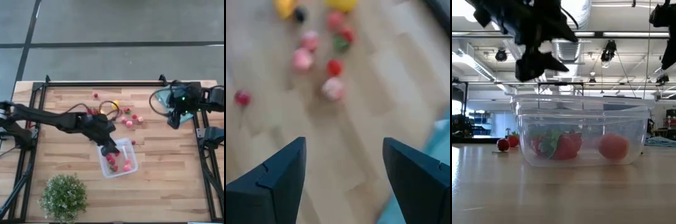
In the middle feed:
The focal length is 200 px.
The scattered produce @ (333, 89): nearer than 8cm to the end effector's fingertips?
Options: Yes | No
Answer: No
